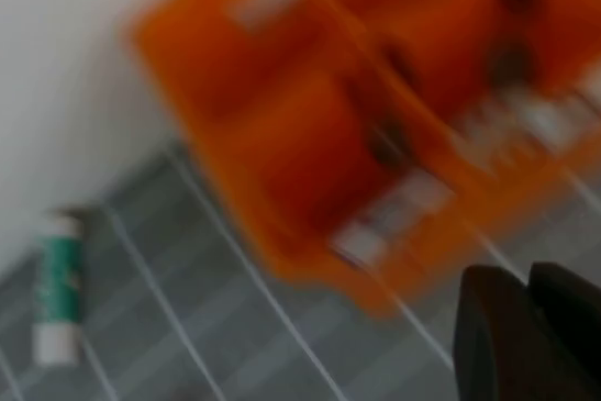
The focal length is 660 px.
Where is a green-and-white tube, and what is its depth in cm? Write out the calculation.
Pixel: (56, 329)
Edges: (55, 364), (62, 214)
Size in the image = sqrt((62 - 55)^2 + (364 - 214)^2) = 150 px
Real size: about 8.3 cm
Depth = focal length * real size / size in the image = 660 * 8.3 / 150 = 36.5 cm
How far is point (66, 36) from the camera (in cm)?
29.0
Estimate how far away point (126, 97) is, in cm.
34.2
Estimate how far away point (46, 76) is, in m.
0.302
